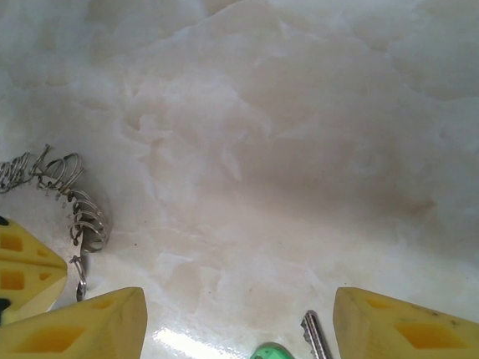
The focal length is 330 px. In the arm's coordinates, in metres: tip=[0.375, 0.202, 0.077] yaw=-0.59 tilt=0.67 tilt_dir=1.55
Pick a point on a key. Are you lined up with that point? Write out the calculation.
Key: at (320, 357)
Going straight down, the gripper lands at: (294, 267)
Offset right in the image ≈ 0.012 m
Offset up in the image ≈ -0.039 m
Image right, in the arm's axes = (cos(yaw), sin(yaw)) = (cos(-0.59), sin(-0.59)) = (0.831, -0.556)
Image up, in the arm's axes = (-sin(yaw), cos(yaw)) = (0.556, 0.831)
Move = offset right * image right + offset up * image up = 0.012 * (0.831, -0.556) + (-0.039) * (0.556, 0.831) = (-0.012, -0.039) m
Target = tip + move = (0.375, 0.202) + (-0.012, -0.039) = (0.363, 0.163) m
Distance to move = sqrt((-0.012)^2 + (-0.039)^2) = 0.041 m
Lined up (within 0.02 m)? 0.041 >= 0.02, so no
